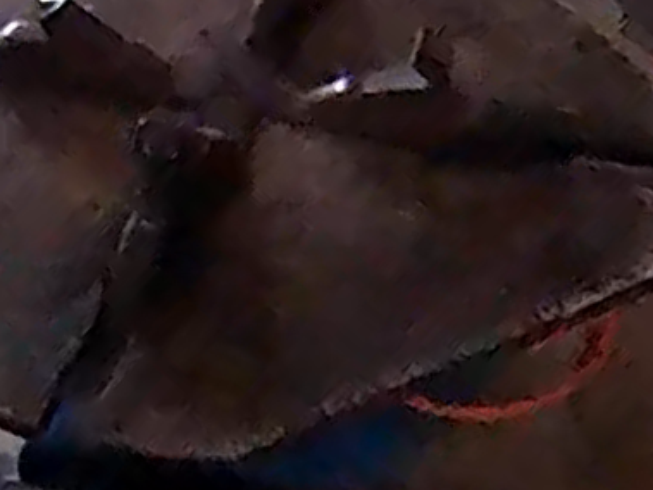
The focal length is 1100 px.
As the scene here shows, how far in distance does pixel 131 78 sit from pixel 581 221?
337 mm

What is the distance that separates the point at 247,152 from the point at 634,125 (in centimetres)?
27.5

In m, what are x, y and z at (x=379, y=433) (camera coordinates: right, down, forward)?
(0.036, 0.130, 0.784)

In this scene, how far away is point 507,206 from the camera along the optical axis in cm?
72.7

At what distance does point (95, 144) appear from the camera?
762 mm

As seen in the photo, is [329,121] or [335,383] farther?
[329,121]

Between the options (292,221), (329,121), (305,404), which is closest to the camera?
(305,404)

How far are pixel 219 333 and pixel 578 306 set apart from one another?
0.211 meters

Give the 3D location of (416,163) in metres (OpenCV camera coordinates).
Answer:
(0.060, -0.056, 0.753)

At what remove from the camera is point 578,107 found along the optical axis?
81.6 cm

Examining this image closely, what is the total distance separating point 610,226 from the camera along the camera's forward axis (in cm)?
71.1

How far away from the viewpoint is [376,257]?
68.7 centimetres

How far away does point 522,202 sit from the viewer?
72.7cm

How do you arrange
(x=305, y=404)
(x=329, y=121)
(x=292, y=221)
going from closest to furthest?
(x=305, y=404) < (x=292, y=221) < (x=329, y=121)

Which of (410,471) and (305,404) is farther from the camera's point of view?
(410,471)

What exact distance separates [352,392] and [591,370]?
294mm

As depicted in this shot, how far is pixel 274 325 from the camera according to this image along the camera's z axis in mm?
639

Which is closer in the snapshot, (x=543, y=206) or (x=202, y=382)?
(x=202, y=382)

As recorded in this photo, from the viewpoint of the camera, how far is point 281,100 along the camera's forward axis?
801 mm

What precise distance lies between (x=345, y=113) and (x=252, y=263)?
0.162 metres

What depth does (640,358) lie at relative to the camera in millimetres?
854

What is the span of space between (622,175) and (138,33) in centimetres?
37.7

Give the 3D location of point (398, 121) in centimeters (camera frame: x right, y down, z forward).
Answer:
(5.0, -8.6, 77.4)
